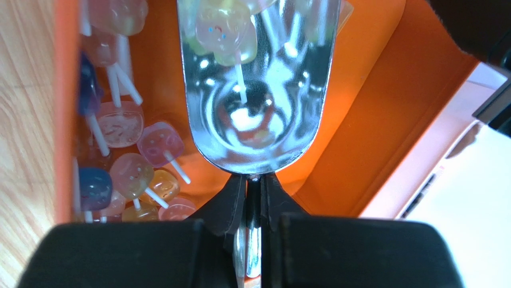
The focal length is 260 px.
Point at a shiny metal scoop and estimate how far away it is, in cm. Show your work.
Pixel: (252, 136)
Opposite edges: (185, 87), (326, 87)
Apparent size = 326 - 185 = 141 px
Real size ≈ 5.8 cm
Depth = focal length × real size / apparent size = 260 × 5.8 / 141 = 10.7 cm
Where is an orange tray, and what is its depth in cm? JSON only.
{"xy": [401, 68], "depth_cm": 17.1}
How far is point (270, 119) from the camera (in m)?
0.11
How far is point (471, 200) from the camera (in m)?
0.52
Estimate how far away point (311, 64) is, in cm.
10.4
